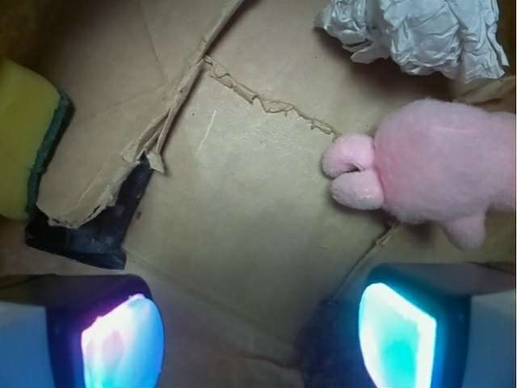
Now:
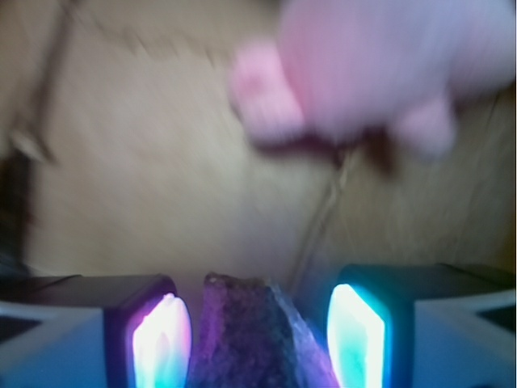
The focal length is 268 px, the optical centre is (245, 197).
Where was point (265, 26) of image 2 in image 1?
[360, 108]
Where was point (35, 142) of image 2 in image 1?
[160, 158]
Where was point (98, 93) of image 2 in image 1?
[218, 130]
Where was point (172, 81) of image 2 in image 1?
[279, 134]
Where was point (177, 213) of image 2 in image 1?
[258, 235]
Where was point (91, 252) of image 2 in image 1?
[182, 250]
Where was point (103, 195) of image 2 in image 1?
[203, 209]
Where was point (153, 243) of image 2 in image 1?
[234, 254]
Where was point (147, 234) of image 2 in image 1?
[231, 245]
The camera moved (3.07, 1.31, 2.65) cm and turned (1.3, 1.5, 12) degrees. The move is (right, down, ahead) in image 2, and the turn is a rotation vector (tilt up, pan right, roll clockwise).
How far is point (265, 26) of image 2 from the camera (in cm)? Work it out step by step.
Same point in image 1: (360, 108)
Lens distortion: too large to triangulate
Depth by eye ≈ 8.7 cm
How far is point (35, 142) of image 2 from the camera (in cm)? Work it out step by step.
Same point in image 1: (160, 158)
Lens distortion: too large to triangulate
Depth by eye ≈ 8.8 cm
